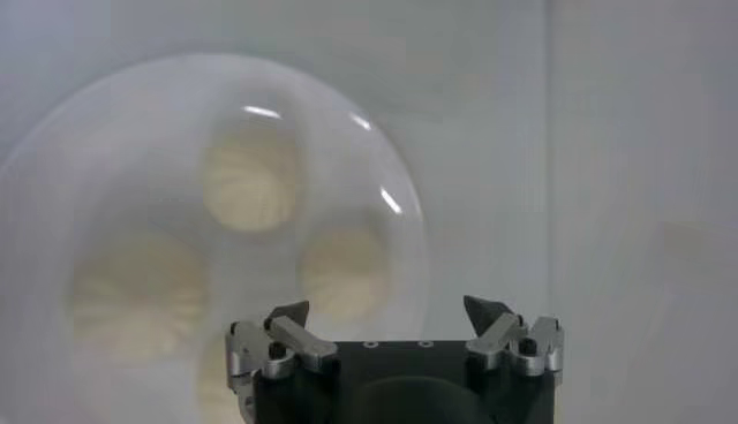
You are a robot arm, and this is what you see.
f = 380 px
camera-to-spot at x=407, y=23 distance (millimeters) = 392
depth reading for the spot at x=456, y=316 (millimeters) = 405
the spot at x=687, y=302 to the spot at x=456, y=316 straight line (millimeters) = 233
